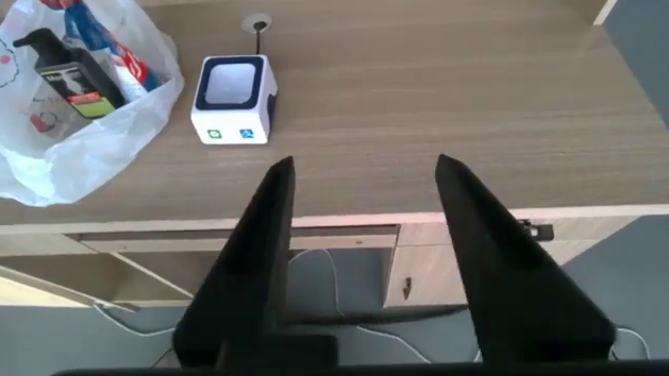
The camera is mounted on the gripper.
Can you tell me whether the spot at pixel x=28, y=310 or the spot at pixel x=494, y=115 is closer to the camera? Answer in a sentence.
The spot at pixel x=494, y=115 is in front.

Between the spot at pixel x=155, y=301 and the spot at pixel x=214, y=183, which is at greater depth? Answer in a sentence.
The spot at pixel x=155, y=301 is further.

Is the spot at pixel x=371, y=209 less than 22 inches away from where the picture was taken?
Yes

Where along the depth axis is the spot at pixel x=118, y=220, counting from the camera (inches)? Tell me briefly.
17 inches.

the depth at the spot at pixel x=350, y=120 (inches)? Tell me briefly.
About 20 inches from the camera.

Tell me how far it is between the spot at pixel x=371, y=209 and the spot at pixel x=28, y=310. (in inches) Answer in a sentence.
My estimate is 49 inches.

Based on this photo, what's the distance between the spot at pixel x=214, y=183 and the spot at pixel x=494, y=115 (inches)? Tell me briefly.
16 inches or so.

